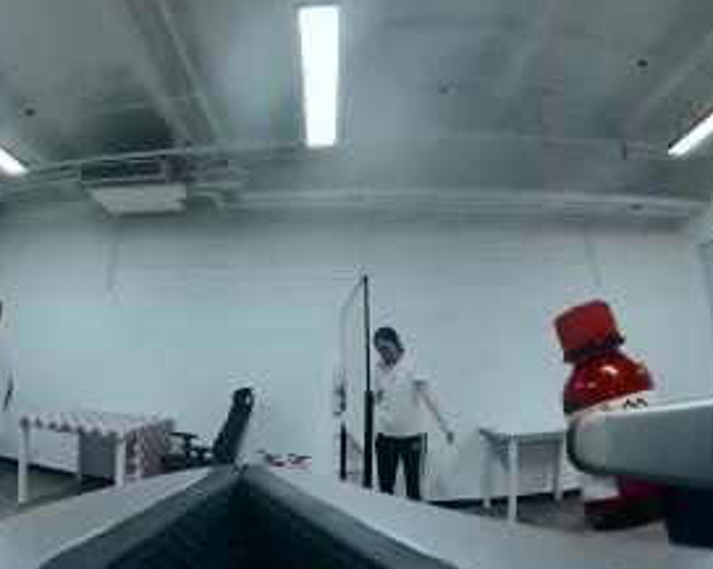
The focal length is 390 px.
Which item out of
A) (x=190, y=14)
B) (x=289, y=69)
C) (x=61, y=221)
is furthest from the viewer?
(x=61, y=221)

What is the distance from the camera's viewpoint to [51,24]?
2.02 metres

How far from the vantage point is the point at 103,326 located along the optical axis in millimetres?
3808

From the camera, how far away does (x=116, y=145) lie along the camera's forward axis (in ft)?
12.13

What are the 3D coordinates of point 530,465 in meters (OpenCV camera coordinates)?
(1.989, 1.961, 4.275)

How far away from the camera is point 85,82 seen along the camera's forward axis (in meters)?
2.70

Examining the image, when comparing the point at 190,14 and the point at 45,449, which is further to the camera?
the point at 45,449

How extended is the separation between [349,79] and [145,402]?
388.3 centimetres

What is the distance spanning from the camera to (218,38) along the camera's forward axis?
2728 millimetres

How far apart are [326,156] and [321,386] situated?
103.30 inches

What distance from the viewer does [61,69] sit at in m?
2.46

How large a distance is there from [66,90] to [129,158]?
903mm

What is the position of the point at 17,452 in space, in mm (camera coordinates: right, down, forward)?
(-3780, 2079, 3302)

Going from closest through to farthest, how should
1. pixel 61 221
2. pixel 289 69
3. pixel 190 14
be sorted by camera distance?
1. pixel 190 14
2. pixel 289 69
3. pixel 61 221

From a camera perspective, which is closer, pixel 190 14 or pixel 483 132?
pixel 190 14

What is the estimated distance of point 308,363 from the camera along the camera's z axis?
13.285ft

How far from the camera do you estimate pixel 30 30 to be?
199.1cm

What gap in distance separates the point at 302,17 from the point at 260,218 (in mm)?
2728

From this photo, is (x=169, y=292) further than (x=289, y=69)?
Yes

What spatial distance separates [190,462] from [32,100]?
3.83 metres

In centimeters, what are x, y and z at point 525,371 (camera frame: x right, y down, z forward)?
(186.5, 93.4, 439.4)

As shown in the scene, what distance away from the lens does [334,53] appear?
2.09 meters

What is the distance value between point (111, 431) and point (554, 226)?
5150mm
